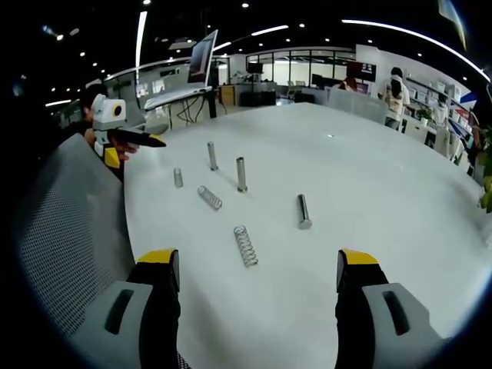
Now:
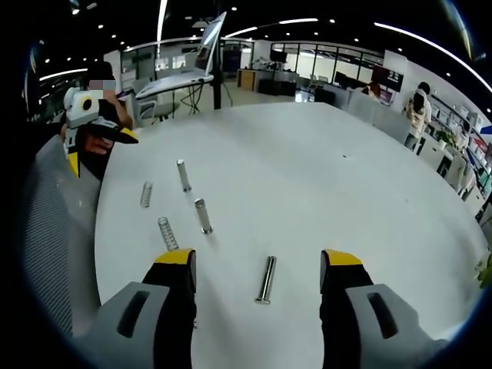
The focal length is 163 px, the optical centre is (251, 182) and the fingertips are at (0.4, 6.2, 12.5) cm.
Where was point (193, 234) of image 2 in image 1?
[230, 195]
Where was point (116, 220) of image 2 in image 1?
[152, 201]
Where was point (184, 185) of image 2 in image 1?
[211, 165]
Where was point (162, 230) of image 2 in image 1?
[204, 197]
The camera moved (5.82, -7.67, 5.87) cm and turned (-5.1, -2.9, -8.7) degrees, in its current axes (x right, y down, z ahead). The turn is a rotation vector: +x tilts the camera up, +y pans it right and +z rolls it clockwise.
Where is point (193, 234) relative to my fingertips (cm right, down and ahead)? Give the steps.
Same point in image 1: (230, 195)
Lens distortion: too large to triangulate
Depth ≈ 20.2 cm
Right of the camera ≈ -7.9 cm
Down from the camera ≈ 6.9 cm
Offset = (right, down, depth) - fingertips = (-7.9, 6.9, 20.2) - (0.4, 6.2, 12.5) = (-8.3, 0.7, 7.7) cm
Would closing now pinch that exact spot? no
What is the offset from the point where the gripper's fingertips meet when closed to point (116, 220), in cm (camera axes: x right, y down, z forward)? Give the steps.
Same point in image 1: (152, 201)
Lens distortion: too large to triangulate
Depth ≈ 19.8 cm
Right of the camera ≈ -22.7 cm
Down from the camera ≈ 6.3 cm
Offset = (right, down, depth) - fingertips = (-22.7, 6.3, 19.8) - (0.4, 6.2, 12.5) = (-23.1, 0.1, 7.3) cm
Would closing now pinch that exact spot? no
